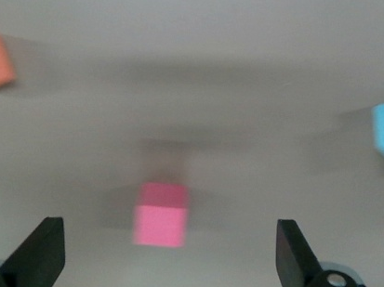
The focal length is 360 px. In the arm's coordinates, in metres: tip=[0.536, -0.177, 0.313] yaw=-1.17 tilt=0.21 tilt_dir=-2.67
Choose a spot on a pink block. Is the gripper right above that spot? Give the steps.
Pink block: pixel (160, 213)
Spot straight below the gripper: (181, 67)
Gap right in the image ≈ -0.032 m
Gap up in the image ≈ -0.173 m
Image right, in the arm's axes = (cos(yaw), sin(yaw)) = (cos(-1.17), sin(-1.17)) = (0.390, -0.921)
Image up, in the arm's axes = (-sin(yaw), cos(yaw)) = (0.921, 0.390)
Move = gap right · image right + gap up · image up = -0.032 · (0.390, -0.921) + (-0.173) · (0.921, 0.390) = (-0.172, -0.038) m
Target = tip + move = (0.536, -0.177) + (-0.172, -0.038) = (0.364, -0.215) m
Distance to move = √((-0.172)² + (-0.038)²) = 0.176 m
Lined up (within 0.02 m)? 0.176 ≥ 0.02, so no
